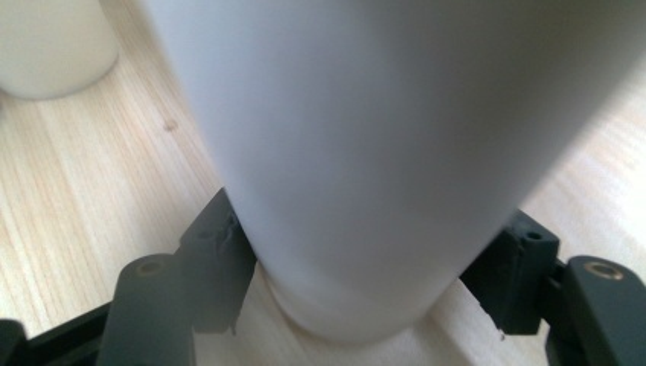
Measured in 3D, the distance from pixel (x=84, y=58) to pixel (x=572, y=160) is 213 mm.
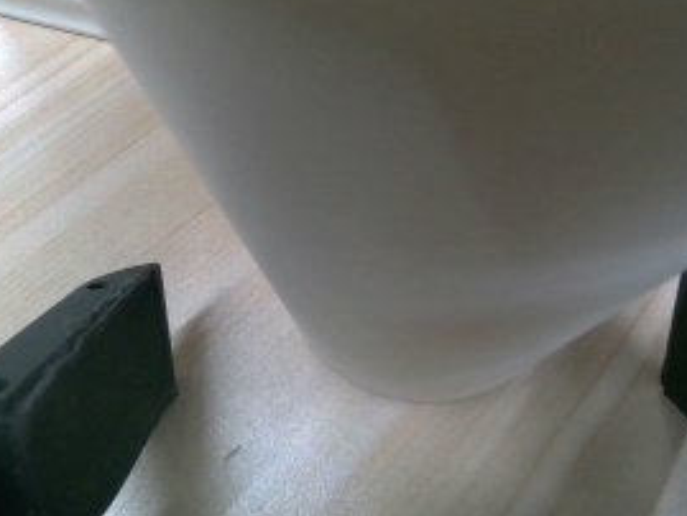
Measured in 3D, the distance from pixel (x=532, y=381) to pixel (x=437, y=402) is 18 mm.
